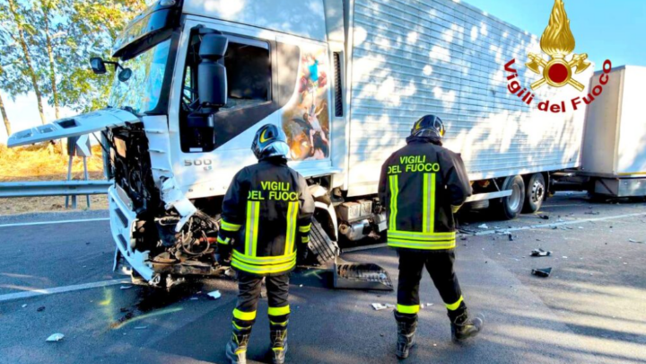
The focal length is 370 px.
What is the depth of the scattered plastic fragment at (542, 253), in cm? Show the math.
Opposite edges: (530, 252), (551, 252)
Physical size ≈ 29.4 cm
Apparent size = 551 − 530 = 21 px
Distance = focal length × physical size / apparent size = 370 × 29.4 / 21 = 518.0 cm
